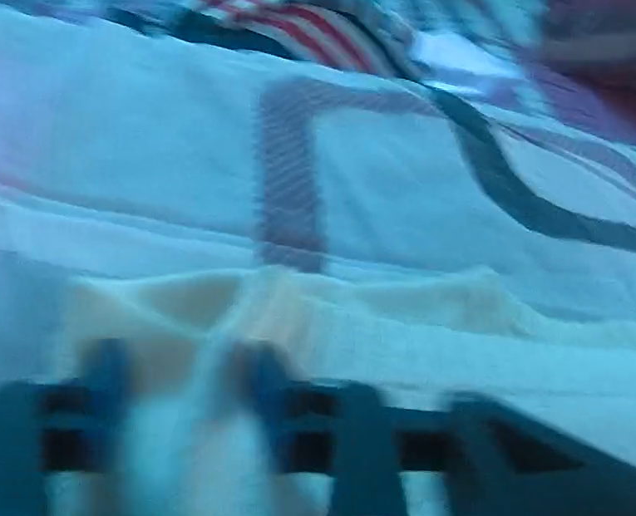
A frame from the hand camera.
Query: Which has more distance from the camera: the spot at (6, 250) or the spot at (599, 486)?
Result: spot at (6, 250)
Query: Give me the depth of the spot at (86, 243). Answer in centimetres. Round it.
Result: 20
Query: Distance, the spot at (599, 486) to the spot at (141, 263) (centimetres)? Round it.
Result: 16
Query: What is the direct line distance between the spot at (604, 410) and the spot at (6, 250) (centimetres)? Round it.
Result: 22
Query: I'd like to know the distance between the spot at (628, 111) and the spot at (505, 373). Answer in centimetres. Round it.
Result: 118
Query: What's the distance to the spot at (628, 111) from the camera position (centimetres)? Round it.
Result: 117
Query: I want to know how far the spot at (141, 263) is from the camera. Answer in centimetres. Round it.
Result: 20
